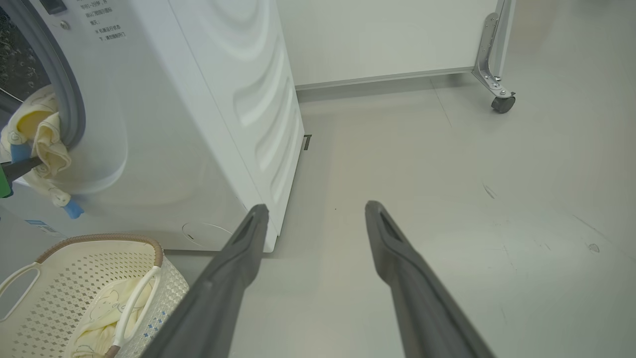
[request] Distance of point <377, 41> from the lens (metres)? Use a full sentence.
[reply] Point <377, 41> sits 0.744 m from the camera.
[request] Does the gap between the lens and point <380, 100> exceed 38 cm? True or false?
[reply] true
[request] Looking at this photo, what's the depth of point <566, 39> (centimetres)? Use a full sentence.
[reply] Relative to the camera, point <566, 39> sits at a depth of 94.3 cm.
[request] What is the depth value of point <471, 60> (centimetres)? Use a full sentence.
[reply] Point <471, 60> has a depth from the camera of 78.4 cm.
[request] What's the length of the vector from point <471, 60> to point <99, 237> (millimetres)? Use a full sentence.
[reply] In the real scene, point <471, 60> and point <99, 237> are separated by 1078 mm, point to point.
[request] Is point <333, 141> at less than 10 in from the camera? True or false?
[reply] false
